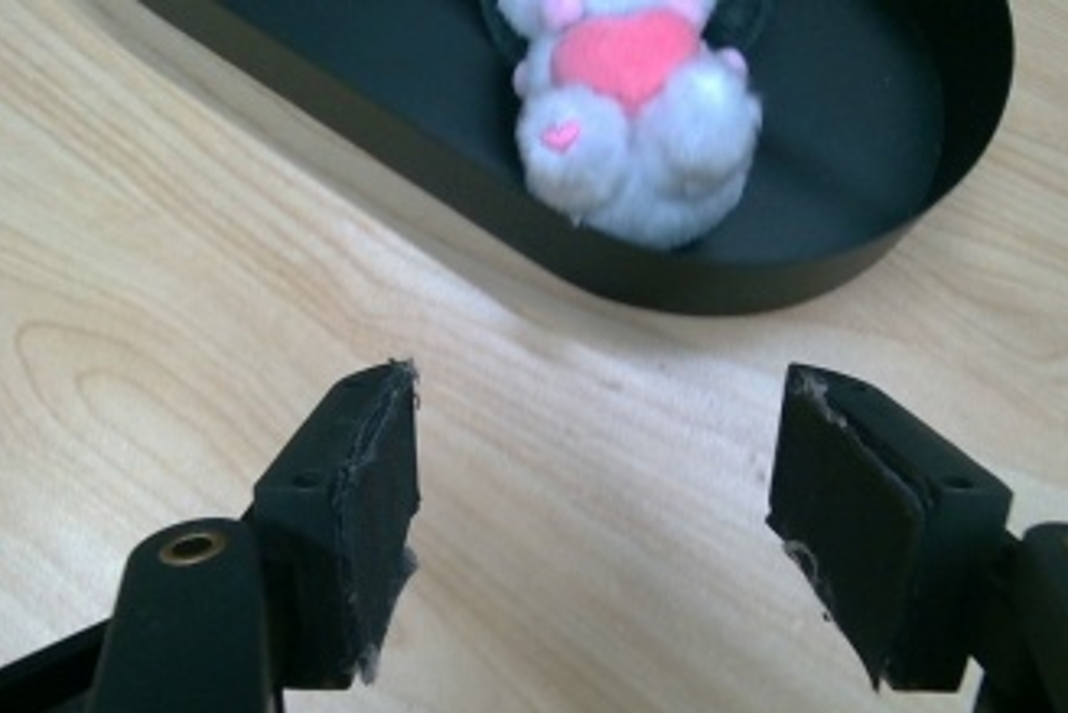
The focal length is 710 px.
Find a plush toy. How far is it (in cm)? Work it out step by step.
Pixel: (639, 125)
Edge pixels: (519, 125), (757, 125)
Span in pixels = 757 - 519 = 238 px
True span: about 4.8 cm
Depth = focal length * true span / span in pixels = 710 * 4.8 / 238 = 14.3 cm
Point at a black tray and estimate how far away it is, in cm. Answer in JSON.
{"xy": [877, 73], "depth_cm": 20.7}
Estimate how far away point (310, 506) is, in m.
0.07
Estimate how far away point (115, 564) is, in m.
0.16
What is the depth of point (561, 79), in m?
0.15
